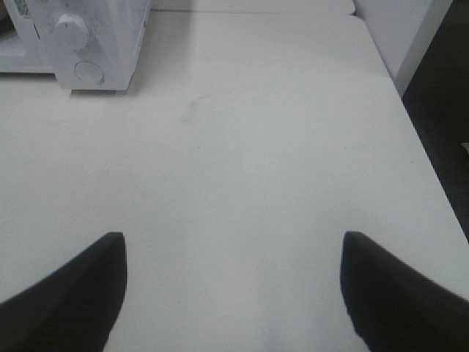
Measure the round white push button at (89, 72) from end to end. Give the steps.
Physical span ~ 3.7 cm
Opposite edges: (75, 72), (102, 72)
Span in the image = 102 - 75 = 27 px
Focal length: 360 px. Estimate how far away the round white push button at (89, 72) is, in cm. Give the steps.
Depth = focal length * physical span / span in the image = 360 * 3.7 / 27 = 49.3 cm
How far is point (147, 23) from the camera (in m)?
0.653
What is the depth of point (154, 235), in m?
0.395
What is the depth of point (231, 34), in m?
0.642
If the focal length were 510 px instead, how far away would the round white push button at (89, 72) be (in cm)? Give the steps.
Depth = focal length * physical span / span in the image = 510 * 3.7 / 27 = 69.9 cm
